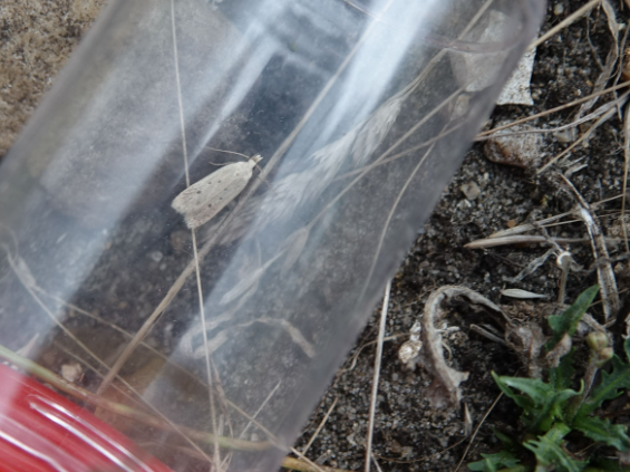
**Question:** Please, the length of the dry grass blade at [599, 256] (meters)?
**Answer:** Roughly 0.016 meters.

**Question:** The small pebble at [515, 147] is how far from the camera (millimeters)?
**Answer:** Depth: 87 millimeters.

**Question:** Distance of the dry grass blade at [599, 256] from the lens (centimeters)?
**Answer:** Approximately 8.6 centimeters.

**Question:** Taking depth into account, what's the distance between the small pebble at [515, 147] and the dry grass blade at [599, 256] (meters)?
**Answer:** They're about 0.015 meters apart.

